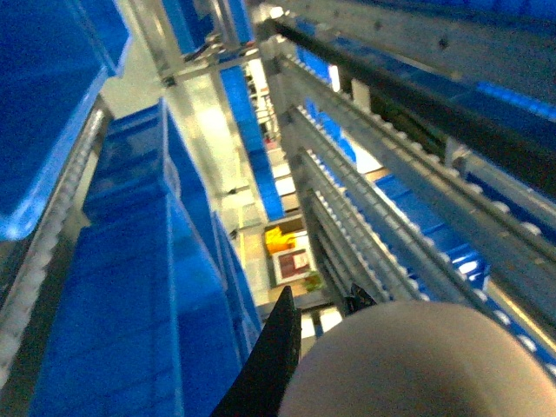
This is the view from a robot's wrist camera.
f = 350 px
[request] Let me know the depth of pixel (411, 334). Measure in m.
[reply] 0.073
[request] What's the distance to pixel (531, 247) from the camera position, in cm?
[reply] 30.2
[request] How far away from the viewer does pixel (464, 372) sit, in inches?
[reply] 2.6
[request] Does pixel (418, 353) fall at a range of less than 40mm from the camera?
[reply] no
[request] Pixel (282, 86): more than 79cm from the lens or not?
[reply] yes
